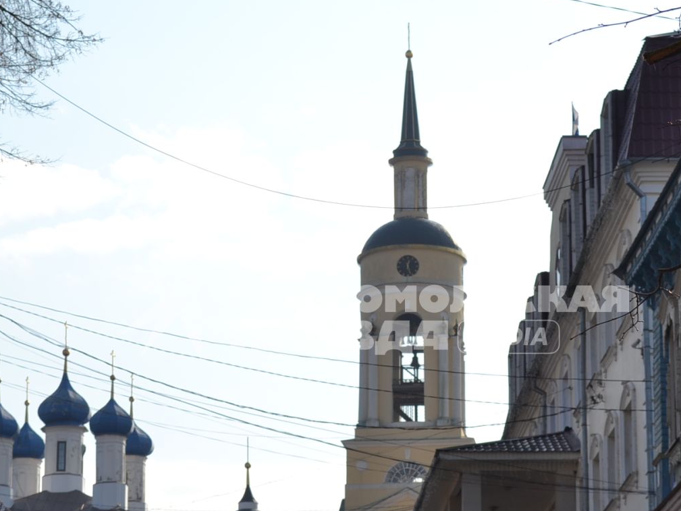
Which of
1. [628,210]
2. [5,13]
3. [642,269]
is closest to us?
[5,13]

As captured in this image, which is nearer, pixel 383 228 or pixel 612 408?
pixel 612 408

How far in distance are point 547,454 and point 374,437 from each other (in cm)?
3351

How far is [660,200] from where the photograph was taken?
79.6ft

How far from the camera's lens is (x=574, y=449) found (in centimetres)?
3637

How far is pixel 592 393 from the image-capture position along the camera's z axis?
117 feet

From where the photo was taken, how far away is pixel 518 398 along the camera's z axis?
165 ft

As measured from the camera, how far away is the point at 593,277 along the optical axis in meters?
36.1

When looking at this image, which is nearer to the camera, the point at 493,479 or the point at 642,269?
the point at 642,269

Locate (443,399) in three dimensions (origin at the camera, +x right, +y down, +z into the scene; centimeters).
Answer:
(387, 543, 6704)

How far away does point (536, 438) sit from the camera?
38319 mm

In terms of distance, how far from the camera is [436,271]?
69.6 meters

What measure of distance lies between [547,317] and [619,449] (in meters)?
10.8

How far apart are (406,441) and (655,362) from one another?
41947mm

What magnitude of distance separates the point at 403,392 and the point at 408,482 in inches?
236

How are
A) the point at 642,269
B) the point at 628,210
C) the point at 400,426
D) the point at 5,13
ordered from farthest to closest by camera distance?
the point at 400,426
the point at 628,210
the point at 642,269
the point at 5,13

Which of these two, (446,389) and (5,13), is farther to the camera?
(446,389)

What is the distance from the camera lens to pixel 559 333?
40417mm

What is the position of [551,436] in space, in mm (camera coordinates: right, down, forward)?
(4552, 3896, 38191)

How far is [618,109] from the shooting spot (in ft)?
108

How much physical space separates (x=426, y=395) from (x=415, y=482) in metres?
4.94

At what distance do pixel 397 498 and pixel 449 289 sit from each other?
929 centimetres

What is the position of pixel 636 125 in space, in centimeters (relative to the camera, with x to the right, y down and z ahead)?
(511, -224, 3072)
